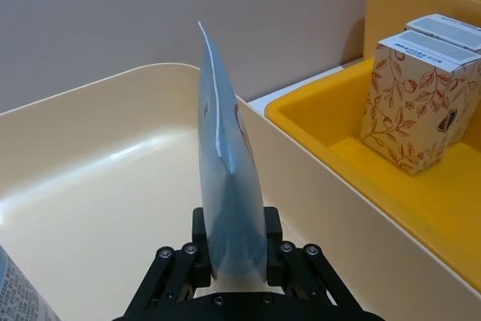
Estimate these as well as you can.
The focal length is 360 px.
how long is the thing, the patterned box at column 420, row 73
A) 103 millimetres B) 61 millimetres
A)
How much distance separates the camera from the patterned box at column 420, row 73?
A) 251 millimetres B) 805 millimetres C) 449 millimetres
A)
